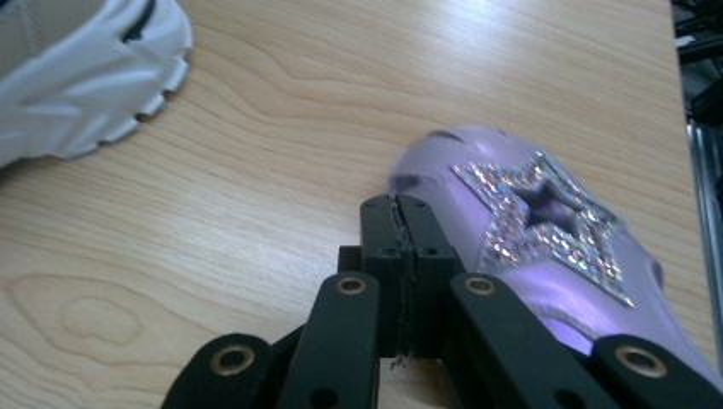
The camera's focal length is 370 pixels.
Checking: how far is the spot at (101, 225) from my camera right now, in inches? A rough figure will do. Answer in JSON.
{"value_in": 5}
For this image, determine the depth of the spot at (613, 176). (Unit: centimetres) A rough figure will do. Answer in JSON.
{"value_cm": 17}
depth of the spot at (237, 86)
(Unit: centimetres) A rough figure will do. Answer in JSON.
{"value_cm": 16}
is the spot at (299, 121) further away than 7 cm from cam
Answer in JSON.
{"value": true}
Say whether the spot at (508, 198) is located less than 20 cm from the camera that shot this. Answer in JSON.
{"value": true}
